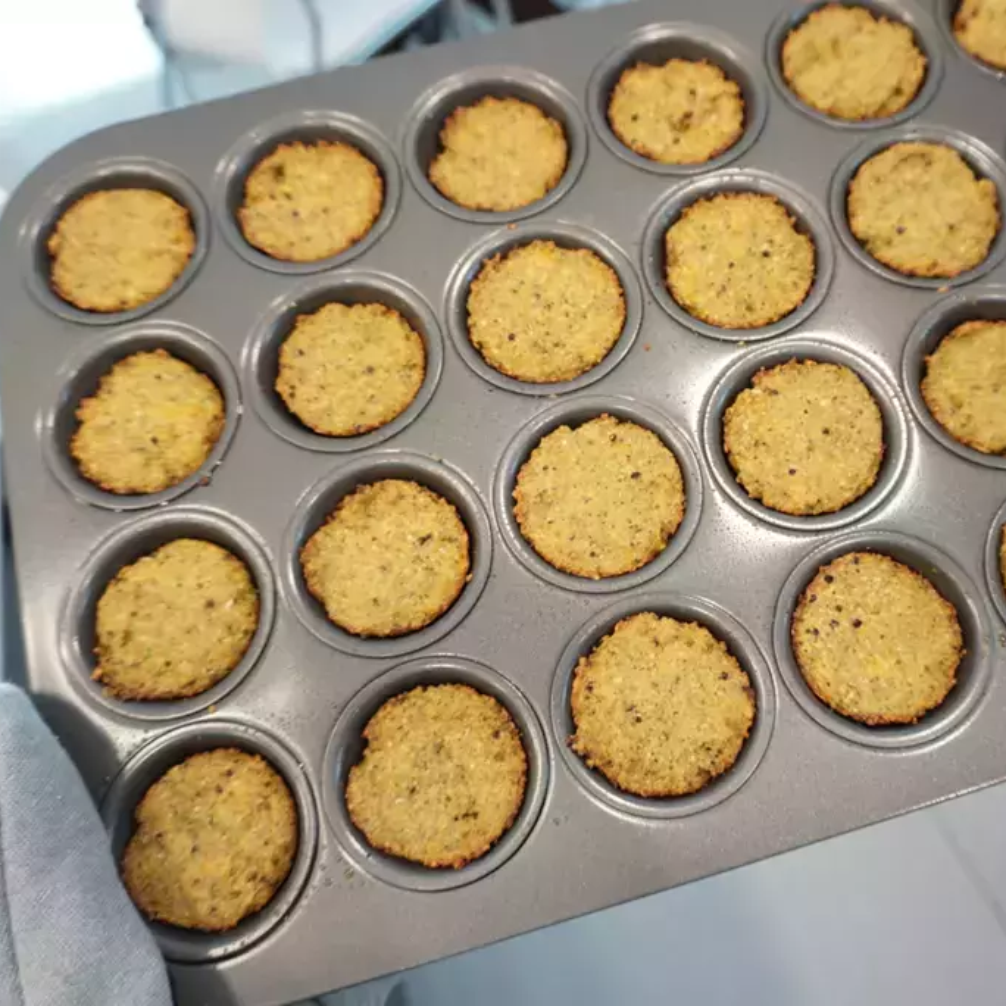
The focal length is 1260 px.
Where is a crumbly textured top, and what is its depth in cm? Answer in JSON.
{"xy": [659, 706], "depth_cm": 28.5}
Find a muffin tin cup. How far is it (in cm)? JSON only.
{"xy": [156, 768], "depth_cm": 27.6}
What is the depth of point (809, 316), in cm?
31.3
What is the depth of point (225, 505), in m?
0.293
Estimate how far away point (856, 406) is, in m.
0.310
